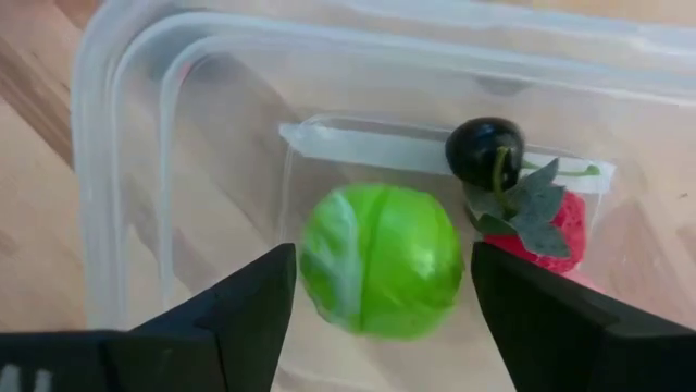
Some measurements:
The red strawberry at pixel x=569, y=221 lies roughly 57 mm from the fingertips.
